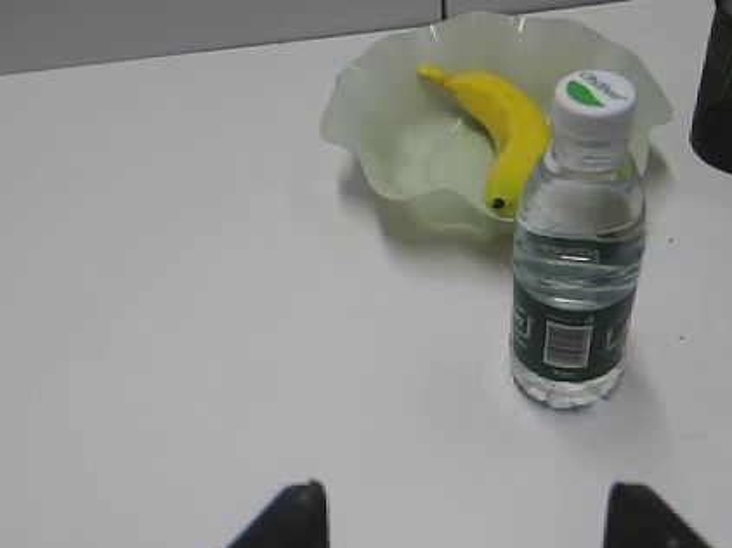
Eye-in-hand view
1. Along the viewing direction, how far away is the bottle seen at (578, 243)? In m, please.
about 0.353 meters
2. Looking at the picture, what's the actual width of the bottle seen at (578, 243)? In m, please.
about 0.055 meters
